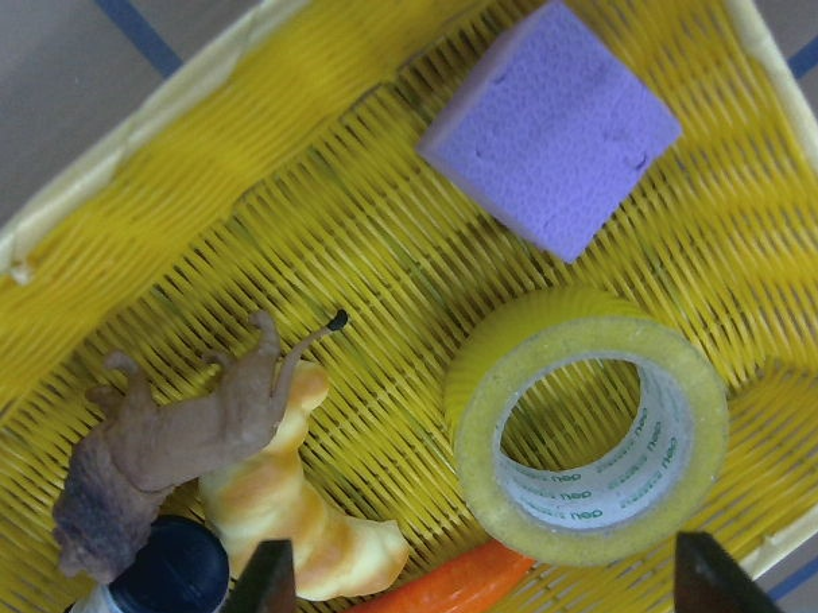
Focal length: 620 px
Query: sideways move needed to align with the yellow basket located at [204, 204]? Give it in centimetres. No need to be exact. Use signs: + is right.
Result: -10
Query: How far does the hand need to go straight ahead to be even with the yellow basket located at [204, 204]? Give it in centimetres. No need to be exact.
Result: 8
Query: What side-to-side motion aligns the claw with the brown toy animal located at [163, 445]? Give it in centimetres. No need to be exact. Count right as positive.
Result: -11
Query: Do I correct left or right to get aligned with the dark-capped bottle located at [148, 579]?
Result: left
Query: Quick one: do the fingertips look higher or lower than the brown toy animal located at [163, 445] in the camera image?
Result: Lower.
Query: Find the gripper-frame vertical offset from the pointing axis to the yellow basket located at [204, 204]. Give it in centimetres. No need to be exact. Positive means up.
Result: 10
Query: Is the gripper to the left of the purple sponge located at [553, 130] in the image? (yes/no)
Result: Yes.
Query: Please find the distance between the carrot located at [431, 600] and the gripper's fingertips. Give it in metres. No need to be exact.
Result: 0.15
